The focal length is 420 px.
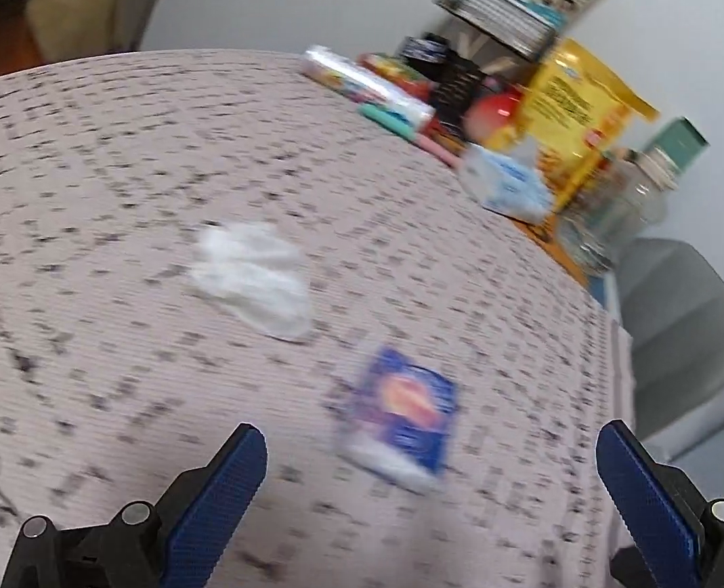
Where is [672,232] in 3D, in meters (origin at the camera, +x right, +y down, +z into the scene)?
(0.758, -0.165, 0.815)

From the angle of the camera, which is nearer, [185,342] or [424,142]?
[185,342]

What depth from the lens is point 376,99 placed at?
54.8cm

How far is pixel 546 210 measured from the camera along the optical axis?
1.878 ft

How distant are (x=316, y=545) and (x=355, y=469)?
47 mm

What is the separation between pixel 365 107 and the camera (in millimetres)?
544

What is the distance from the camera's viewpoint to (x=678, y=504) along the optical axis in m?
0.058

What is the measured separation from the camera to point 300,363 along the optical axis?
0.227 metres

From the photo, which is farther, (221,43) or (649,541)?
(221,43)

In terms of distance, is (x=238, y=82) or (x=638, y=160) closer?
(x=238, y=82)

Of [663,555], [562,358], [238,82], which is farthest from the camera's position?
[238,82]

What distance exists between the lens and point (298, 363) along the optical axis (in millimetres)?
227

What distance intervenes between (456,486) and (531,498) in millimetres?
64

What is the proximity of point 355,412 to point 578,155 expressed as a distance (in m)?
0.641

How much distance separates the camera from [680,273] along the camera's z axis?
76.4 cm

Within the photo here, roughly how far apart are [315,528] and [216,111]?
1.203 ft

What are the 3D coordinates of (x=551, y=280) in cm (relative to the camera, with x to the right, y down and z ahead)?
(24.1, -1.8, 49.3)

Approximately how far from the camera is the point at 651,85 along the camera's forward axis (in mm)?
709

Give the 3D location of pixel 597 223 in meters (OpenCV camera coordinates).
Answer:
(0.366, -0.115, 0.576)

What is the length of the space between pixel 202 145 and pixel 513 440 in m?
0.335

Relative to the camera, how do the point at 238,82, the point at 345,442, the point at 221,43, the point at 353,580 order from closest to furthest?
the point at 353,580 → the point at 345,442 → the point at 238,82 → the point at 221,43

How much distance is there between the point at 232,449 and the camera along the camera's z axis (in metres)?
0.095

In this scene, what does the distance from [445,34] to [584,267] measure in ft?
2.276
